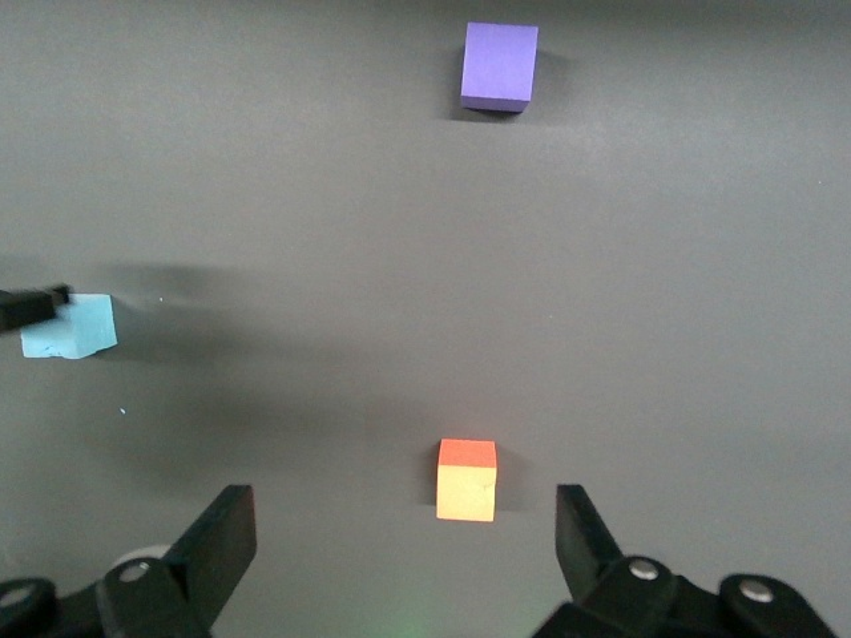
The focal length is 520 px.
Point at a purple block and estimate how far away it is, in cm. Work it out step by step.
Location: (500, 52)
Edge pixels: (465, 63), (533, 70)
Apparent size = √((533 − 465)² + (70 − 63)²) = 68 px
Real size ≈ 5.9 cm
Distance from the camera = focal length × real size / apparent size = 520 × 5.9 / 68 = 45.1 cm
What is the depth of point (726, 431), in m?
0.56
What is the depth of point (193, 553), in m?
0.12
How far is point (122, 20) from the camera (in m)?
0.51
